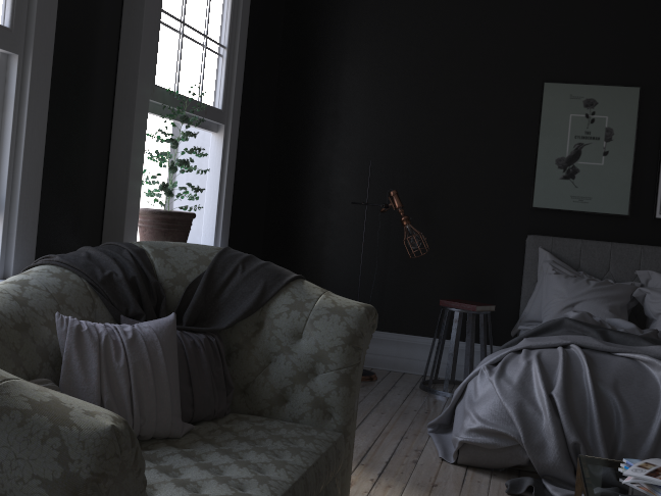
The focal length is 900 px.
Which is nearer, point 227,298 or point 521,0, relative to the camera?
point 227,298

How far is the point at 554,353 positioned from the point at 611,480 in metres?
2.33

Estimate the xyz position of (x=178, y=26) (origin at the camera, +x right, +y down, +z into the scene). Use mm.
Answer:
(-960, -1398, 5612)

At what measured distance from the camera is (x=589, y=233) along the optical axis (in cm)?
764

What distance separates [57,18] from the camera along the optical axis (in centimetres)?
436

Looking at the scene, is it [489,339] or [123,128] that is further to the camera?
[489,339]

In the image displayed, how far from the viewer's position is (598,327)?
5710mm

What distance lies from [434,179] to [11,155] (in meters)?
4.61

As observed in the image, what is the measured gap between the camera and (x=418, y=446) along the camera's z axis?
5.45 m

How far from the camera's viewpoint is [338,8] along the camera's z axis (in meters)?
8.05

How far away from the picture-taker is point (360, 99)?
8.02 metres

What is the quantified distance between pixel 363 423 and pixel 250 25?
335 centimetres

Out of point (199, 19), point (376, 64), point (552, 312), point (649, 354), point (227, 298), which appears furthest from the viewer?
point (376, 64)

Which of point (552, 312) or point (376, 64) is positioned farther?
point (376, 64)

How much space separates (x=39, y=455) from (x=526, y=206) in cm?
660

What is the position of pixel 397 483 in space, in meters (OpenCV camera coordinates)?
(0.34, 1.19, 4.66)

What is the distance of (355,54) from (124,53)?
3.36 metres

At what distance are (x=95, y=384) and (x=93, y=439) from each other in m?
1.63

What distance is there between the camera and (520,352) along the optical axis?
5.47 m

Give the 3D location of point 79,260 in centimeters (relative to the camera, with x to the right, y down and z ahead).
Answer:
(-103, 5, 367)

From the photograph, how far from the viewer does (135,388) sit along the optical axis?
3.21m

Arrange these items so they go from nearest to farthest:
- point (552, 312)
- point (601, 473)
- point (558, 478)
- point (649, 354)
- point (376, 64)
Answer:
point (601, 473)
point (558, 478)
point (649, 354)
point (552, 312)
point (376, 64)

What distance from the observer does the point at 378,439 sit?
5.53 meters
